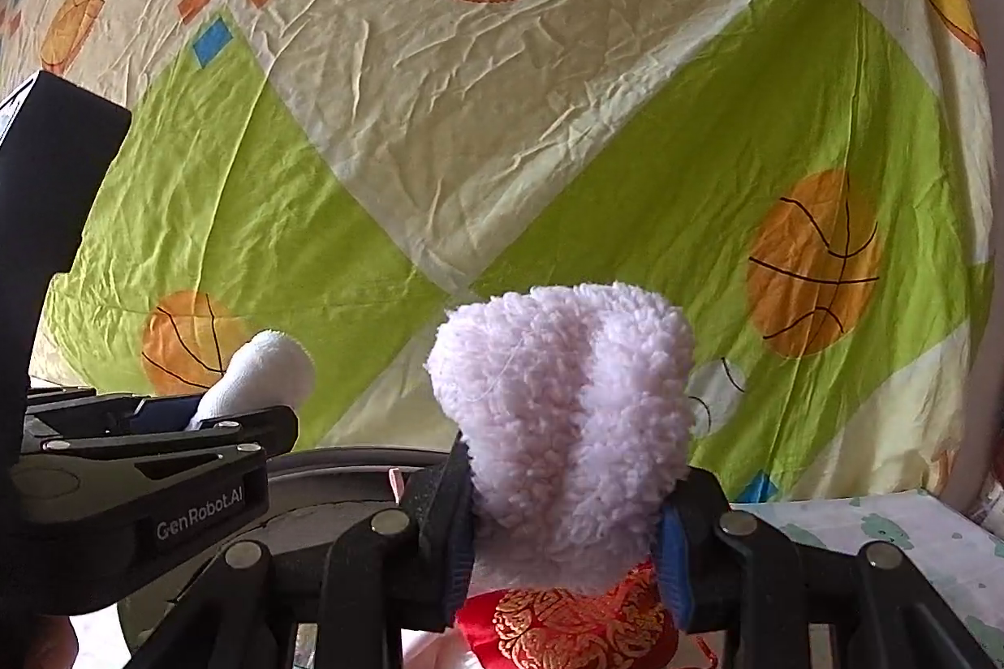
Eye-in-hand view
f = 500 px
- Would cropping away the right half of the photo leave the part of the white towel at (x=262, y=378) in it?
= yes
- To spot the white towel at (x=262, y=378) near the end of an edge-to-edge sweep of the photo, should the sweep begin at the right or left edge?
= right
